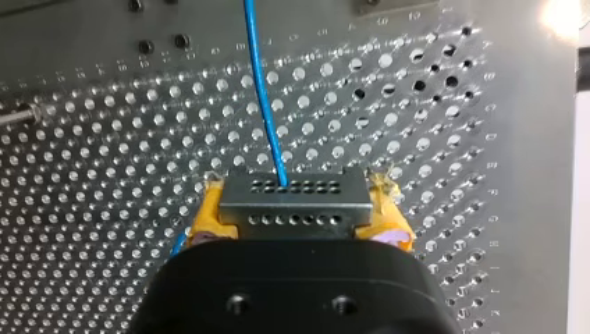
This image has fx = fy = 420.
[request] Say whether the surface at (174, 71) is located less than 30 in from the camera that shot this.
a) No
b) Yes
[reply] b)
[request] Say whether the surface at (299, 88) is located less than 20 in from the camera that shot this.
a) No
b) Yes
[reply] b)
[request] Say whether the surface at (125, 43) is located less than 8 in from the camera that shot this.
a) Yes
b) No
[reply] b)
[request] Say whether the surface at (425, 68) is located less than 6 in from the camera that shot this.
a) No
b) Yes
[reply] a)
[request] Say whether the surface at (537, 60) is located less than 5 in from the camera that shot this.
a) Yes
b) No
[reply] b)
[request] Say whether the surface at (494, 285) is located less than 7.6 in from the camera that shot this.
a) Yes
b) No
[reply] b)
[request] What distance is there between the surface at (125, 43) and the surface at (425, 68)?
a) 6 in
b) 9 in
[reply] b)
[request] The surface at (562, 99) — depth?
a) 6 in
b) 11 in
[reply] b)
